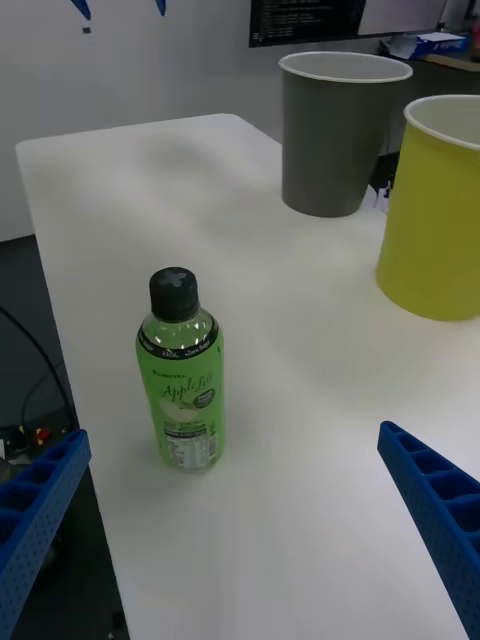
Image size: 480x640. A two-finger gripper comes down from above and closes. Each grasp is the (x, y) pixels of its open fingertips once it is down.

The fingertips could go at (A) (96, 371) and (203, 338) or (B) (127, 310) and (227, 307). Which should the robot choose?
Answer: B

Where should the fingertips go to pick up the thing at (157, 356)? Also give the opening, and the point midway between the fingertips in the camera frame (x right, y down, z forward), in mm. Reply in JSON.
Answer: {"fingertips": [[128, 335], [226, 310]], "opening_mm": 67, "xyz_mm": [-38, -1, 260]}

